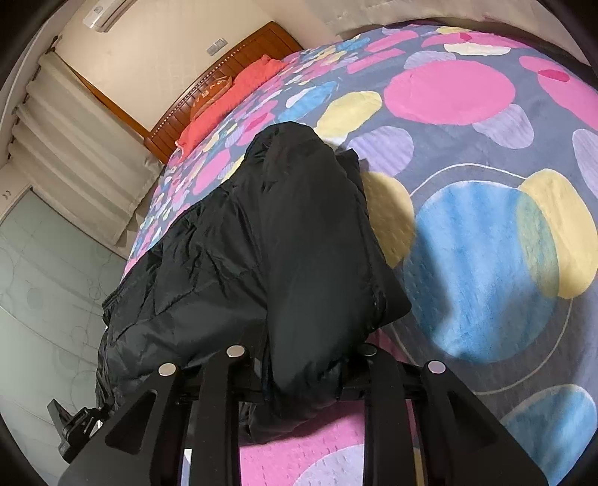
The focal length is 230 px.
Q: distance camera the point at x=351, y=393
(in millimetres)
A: That's 63 millimetres.
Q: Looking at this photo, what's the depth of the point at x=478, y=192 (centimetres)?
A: Somewhere near 11.0 centimetres.
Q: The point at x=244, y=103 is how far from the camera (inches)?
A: The point at x=244, y=103 sits about 37.1 inches away.
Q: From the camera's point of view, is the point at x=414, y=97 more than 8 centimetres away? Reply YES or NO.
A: YES.
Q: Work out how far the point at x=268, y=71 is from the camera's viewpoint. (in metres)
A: Close to 1.012 metres.
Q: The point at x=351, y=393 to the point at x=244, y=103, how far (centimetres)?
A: Somewhere around 121.6 centimetres.
